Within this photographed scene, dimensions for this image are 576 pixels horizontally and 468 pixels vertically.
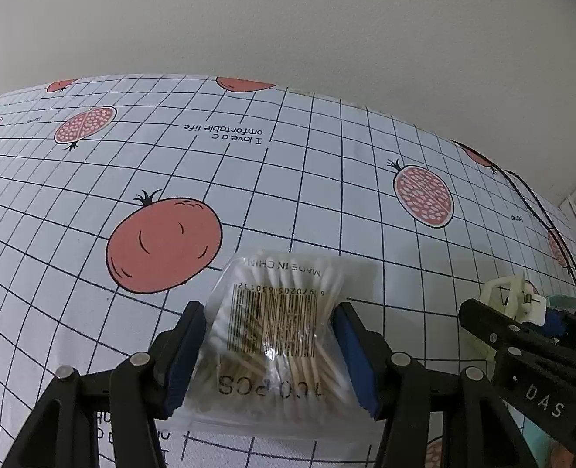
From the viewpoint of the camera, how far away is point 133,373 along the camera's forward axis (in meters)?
0.061

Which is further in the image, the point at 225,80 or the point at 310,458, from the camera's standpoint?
the point at 225,80

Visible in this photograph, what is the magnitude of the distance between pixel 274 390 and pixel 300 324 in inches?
1.06

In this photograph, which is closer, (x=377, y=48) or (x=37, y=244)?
(x=37, y=244)

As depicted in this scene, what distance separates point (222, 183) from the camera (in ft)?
0.562

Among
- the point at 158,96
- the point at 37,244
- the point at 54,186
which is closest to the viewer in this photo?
the point at 37,244

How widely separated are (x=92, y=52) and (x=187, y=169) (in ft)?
0.997

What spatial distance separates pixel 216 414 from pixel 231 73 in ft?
1.070

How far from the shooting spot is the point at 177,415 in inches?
3.55

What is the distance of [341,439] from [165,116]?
0.882 ft

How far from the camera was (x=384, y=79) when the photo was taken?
0.277m

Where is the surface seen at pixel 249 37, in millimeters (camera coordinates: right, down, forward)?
(-41, -233, 252)

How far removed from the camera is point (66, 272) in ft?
0.386

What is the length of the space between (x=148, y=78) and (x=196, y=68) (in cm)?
6.0

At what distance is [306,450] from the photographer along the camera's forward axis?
0.308 ft

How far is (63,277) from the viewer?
11.6 cm

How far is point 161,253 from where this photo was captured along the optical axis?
13.7cm

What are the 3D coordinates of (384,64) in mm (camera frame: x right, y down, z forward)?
(123, -208, 267)

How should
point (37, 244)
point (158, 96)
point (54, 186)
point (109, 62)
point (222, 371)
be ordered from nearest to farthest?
point (222, 371)
point (37, 244)
point (54, 186)
point (158, 96)
point (109, 62)

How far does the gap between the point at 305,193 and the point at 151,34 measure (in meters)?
0.297

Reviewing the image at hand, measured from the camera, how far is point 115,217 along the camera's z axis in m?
0.144

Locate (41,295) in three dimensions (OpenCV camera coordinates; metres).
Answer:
(-0.146, 0.036, 0.105)

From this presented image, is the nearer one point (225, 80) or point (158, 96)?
point (158, 96)
